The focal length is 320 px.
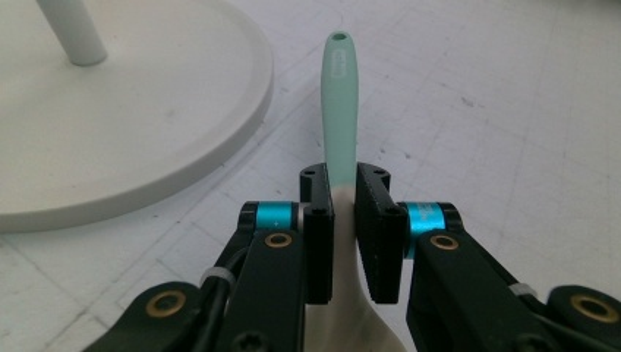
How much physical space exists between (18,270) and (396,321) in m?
0.138

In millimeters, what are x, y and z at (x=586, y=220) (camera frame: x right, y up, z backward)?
(144, -23, -164)

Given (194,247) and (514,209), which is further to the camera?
(514,209)

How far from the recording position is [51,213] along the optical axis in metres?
0.122

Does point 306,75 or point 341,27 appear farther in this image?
point 341,27

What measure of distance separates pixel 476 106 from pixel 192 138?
18.2 cm

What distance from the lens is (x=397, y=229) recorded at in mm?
77

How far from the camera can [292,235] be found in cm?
7.2

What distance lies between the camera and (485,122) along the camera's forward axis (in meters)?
0.204

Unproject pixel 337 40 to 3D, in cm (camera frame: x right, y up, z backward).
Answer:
(1.4, 6.9, -16.1)

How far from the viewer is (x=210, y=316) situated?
0.056m

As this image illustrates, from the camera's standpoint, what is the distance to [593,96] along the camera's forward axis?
240mm

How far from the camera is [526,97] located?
0.748 feet

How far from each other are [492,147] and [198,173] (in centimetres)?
16.8

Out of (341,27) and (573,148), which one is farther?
(341,27)

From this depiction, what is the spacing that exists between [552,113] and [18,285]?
0.305m

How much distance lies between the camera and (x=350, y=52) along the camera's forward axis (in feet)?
0.505
